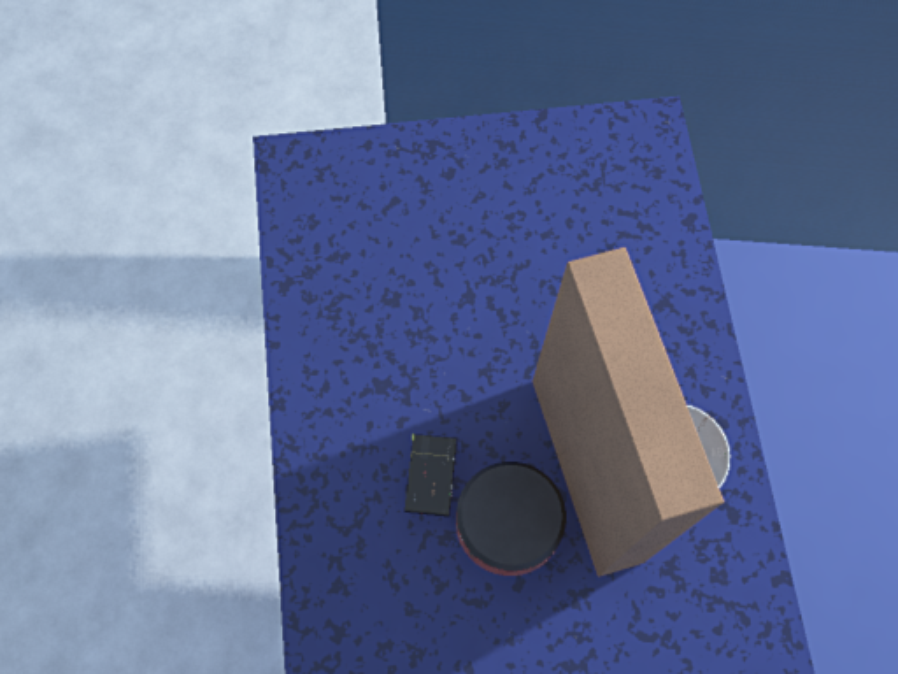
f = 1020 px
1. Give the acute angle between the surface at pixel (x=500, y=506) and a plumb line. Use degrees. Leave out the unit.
90
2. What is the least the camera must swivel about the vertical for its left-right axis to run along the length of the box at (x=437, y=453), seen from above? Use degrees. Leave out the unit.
84
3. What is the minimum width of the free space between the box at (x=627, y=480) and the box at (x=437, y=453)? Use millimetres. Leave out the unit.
76
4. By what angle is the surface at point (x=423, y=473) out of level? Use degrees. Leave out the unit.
0
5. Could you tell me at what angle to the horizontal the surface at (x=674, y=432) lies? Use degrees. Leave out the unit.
0
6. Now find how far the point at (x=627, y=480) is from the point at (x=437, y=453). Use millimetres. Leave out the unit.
227
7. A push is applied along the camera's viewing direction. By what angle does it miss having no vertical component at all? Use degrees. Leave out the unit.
69
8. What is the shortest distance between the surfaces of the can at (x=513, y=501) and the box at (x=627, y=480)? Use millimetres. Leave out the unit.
12
